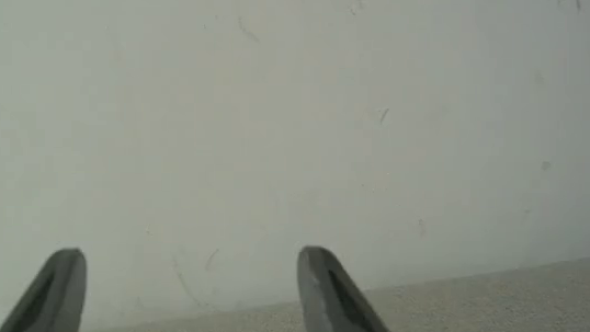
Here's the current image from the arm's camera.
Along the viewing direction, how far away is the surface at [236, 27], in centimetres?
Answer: 45.1 cm
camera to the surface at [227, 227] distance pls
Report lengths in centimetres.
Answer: 50.9 cm
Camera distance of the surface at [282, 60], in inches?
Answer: 18.3 in
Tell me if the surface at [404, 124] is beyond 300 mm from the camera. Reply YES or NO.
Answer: YES
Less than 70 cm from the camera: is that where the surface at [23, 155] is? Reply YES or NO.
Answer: YES
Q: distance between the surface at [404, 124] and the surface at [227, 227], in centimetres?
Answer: 18.5 cm
